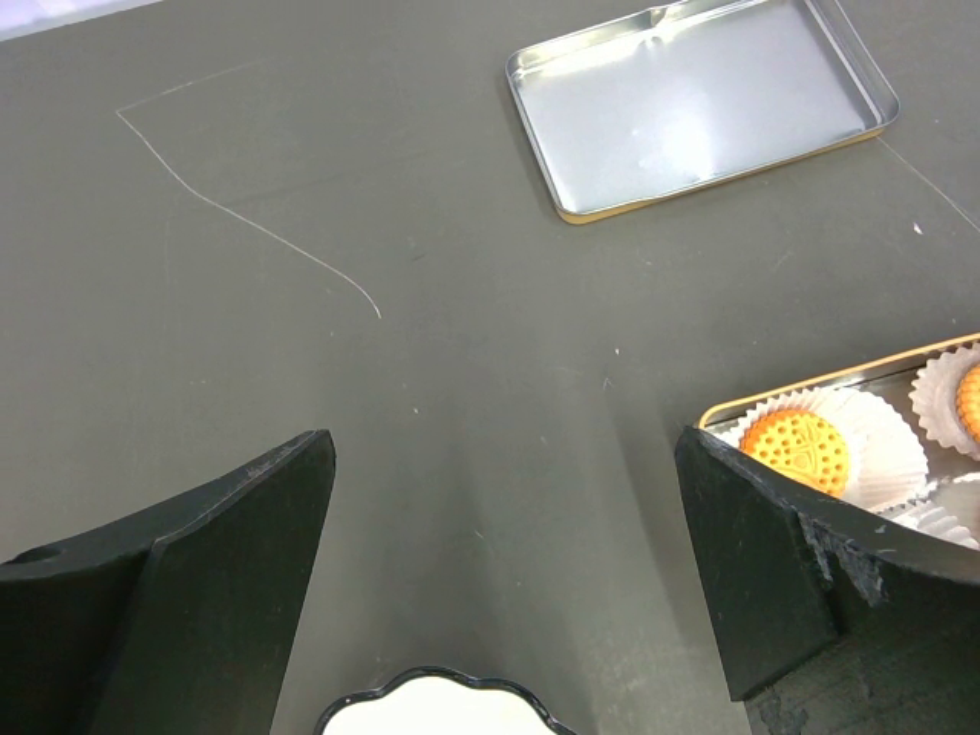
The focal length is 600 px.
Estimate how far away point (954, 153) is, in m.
0.32
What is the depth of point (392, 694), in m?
0.22
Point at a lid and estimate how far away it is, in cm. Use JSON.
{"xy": [706, 98], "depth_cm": 34.3}
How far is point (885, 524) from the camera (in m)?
0.09
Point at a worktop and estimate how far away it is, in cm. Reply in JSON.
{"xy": [307, 230], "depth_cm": 34.2}
